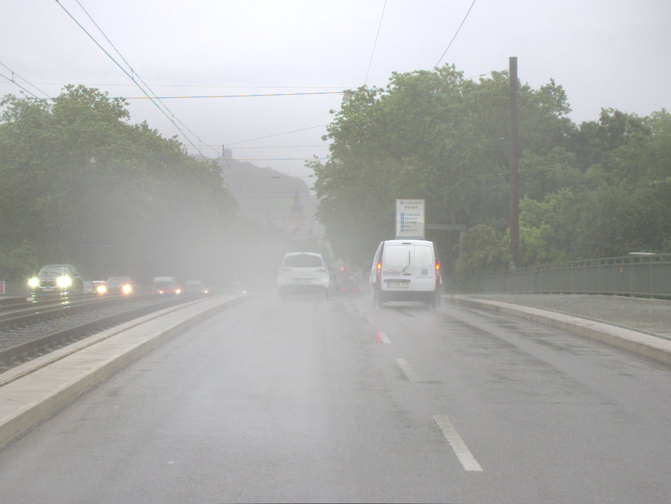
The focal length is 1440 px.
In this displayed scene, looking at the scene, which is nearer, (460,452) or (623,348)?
(460,452)

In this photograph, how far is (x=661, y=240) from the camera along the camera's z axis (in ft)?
254

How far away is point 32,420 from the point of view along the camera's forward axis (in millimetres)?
10821

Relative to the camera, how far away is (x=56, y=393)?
12.3m

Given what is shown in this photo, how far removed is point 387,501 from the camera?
837cm

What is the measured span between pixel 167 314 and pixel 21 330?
12.0ft

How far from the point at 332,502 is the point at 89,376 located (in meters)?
6.37

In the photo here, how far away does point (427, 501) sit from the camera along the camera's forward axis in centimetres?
846

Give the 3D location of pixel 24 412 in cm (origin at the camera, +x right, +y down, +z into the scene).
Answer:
(-239, 122, 1100)

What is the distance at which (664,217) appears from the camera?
74.8m

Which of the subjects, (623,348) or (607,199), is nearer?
(623,348)

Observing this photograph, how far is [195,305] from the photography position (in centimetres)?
2907

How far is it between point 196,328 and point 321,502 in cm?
1553

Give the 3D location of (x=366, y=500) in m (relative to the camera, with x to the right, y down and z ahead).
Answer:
(0.18, 1.44, 8.42)

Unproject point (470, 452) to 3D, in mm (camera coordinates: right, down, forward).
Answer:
(971, 1430, 10353)

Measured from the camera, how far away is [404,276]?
36.3 metres

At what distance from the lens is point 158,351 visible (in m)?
18.6

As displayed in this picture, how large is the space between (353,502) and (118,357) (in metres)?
8.20

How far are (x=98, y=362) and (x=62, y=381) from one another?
68.7 inches

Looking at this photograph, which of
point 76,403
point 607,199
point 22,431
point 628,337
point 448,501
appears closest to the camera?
point 448,501

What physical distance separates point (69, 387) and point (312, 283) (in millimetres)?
35150

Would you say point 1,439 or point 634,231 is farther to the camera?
point 634,231

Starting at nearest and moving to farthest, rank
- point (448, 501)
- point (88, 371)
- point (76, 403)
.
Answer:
point (448, 501)
point (76, 403)
point (88, 371)
